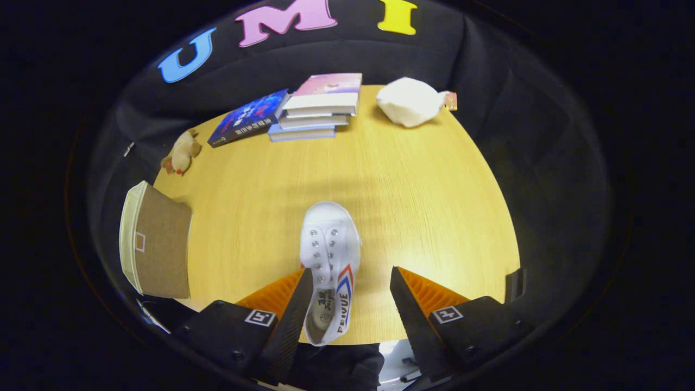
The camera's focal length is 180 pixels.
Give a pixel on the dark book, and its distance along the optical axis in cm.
248,119, 36.4 centimeters
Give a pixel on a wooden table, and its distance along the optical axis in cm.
423,195, 30.3 centimeters
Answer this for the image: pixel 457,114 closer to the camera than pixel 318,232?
No.
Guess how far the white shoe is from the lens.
21.7 centimeters.
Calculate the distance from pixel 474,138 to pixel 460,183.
66.6 centimeters.
